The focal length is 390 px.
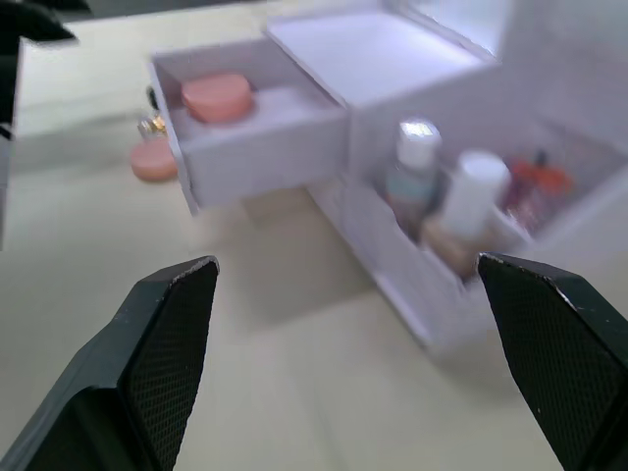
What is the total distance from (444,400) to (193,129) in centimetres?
25.4

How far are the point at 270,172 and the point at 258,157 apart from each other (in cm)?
1.5

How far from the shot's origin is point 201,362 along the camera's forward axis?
8.7cm

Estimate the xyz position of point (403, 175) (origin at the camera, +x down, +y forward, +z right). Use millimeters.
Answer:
(-37, 239, 56)

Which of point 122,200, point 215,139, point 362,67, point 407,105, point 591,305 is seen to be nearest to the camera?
point 591,305

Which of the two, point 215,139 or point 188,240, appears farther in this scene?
point 188,240

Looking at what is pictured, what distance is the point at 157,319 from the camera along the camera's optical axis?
0.212 ft

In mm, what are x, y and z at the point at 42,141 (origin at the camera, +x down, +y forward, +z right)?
(-101, 411, -293)

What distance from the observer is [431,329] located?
0.245 meters

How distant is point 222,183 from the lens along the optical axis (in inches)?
9.05

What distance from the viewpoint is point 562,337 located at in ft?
0.226

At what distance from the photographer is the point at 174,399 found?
0.070m

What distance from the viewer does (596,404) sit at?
61 millimetres

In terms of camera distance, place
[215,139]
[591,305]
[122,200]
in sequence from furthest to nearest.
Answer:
[122,200] > [215,139] > [591,305]

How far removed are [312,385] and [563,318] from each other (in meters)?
0.186

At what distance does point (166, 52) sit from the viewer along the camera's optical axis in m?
0.301

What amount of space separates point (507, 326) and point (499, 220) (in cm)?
14.0

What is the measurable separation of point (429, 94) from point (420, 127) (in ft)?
0.102

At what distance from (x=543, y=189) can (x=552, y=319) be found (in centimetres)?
27.8

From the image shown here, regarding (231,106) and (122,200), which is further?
(122,200)

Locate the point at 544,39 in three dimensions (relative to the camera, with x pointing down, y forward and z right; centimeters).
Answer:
(-13.5, 26.1, 15.8)

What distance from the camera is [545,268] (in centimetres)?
8.2

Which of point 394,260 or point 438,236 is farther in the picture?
point 394,260
